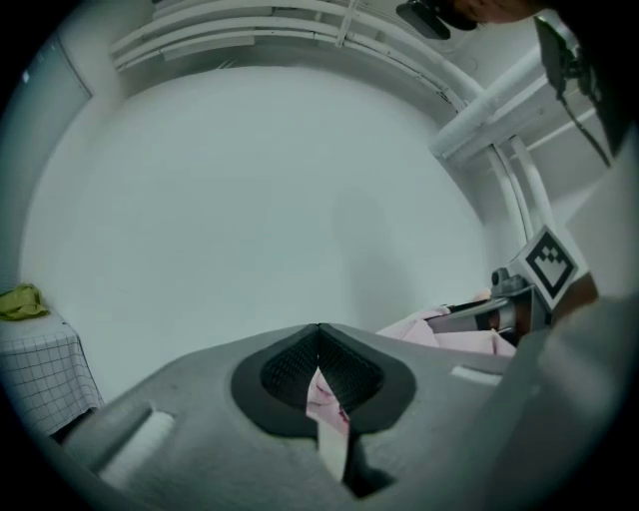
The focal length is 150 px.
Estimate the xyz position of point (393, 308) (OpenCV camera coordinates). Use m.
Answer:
(0.288, 0.210, 0.529)

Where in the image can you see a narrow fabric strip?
[324, 409]

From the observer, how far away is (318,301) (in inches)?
18.67

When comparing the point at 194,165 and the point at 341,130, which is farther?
the point at 341,130

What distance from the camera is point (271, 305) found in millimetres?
441

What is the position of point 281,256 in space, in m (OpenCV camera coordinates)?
(-0.122, 0.007, 0.469)

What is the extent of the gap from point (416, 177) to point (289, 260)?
0.774 metres

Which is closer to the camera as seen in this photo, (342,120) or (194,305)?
(194,305)

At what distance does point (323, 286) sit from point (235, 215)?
1.246 ft

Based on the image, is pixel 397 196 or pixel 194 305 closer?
pixel 194 305

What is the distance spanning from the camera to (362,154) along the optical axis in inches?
23.73

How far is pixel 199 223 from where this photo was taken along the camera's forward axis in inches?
16.59

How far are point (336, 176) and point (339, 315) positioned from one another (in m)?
0.523

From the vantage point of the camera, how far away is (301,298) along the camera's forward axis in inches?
18.27

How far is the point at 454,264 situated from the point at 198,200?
1196 mm

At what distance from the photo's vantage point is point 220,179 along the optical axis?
1.493 feet

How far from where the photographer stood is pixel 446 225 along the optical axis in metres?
0.669

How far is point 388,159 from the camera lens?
0.636m
